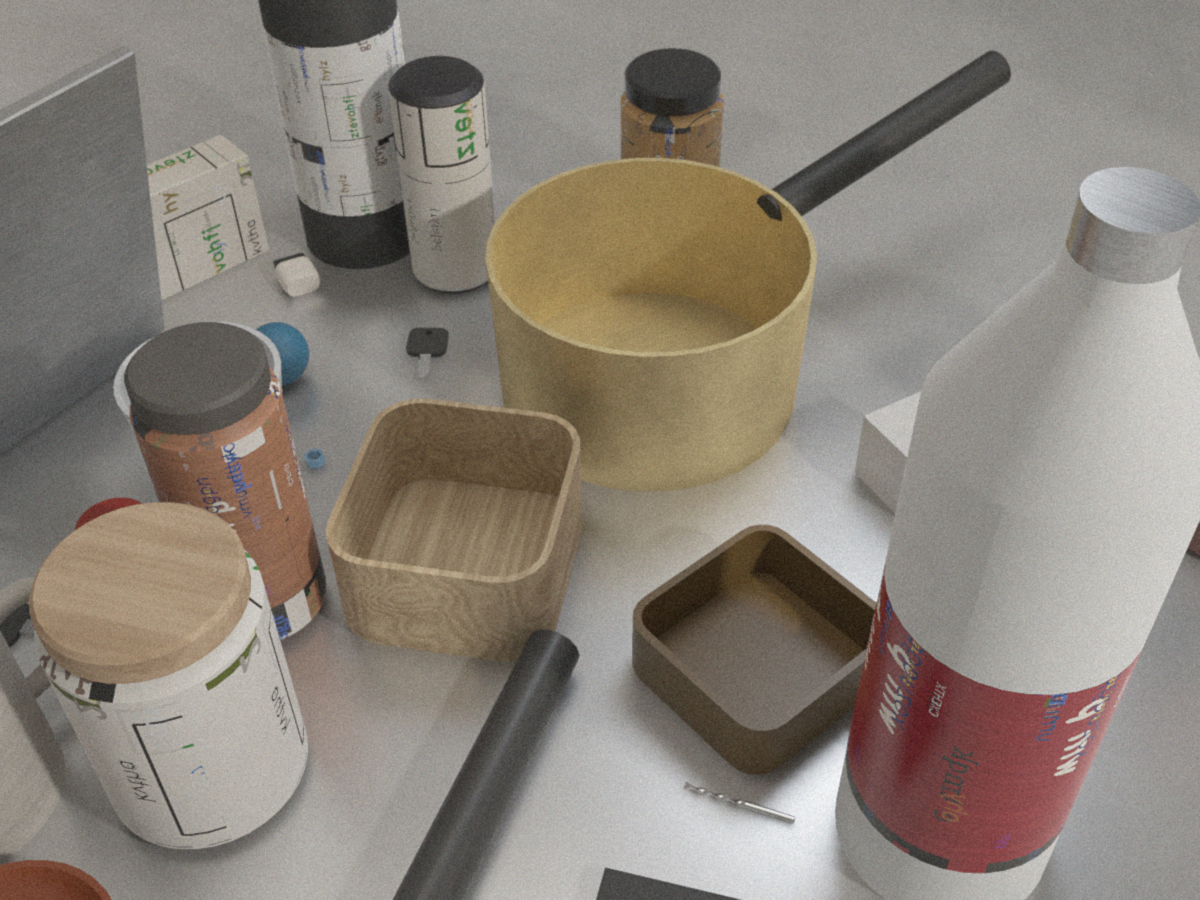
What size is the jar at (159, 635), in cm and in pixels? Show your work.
True span ≈ 14.5 cm
Endpoints: (100, 517), (255, 828)
Span in pixels = √((255 − 100)² + (828 − 517)²) = 347 px
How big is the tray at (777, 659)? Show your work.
True span ≈ 9.5 cm
Endpoints: (683, 570), (839, 718)
Span in pixels = √((839 − 683)² + (718 − 570)²) = 215 px
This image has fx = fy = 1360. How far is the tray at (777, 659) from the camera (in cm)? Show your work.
Distance = focal length × true span ÷ span in pixels = 1360 × 9.5 ÷ 215 = 60.1 cm
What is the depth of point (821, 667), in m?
0.622
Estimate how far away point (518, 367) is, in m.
0.690
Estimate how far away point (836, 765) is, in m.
0.588
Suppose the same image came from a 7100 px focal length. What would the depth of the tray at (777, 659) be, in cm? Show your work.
Distance = focal length × true span ÷ span in pixels = 7100 × 9.5 ÷ 215 = 313.7 cm
